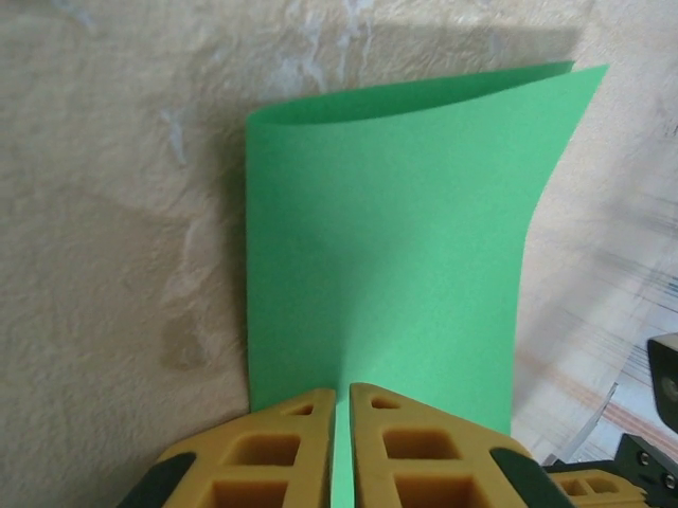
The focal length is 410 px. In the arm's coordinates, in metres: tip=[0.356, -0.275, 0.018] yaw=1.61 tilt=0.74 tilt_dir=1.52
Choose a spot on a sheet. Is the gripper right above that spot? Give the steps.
Sheet: pixel (392, 234)
Going straight down, the gripper lands at: (334, 398)
Error right in the image ~ 0.014 m
Error up in the image ~ 0.038 m
Image right, in the arm's axes = (cos(yaw), sin(yaw)) = (cos(1.61), sin(1.61)) = (-0.039, 0.999)
Image up, in the arm's axes = (-sin(yaw), cos(yaw)) = (-0.999, -0.039)
Move = error right * image right + error up * image up = 0.014 * (-0.039, 0.999) + 0.038 * (-0.999, -0.039) = (-0.039, 0.013) m
New position = tip + move = (0.356, -0.275) + (-0.039, 0.013) = (0.317, -0.262) m
Length of the move = sqrt((-0.039)**2 + 0.013**2) = 0.041 m
Lined up (within 0.02 m)? 0.041 >= 0.02, so no
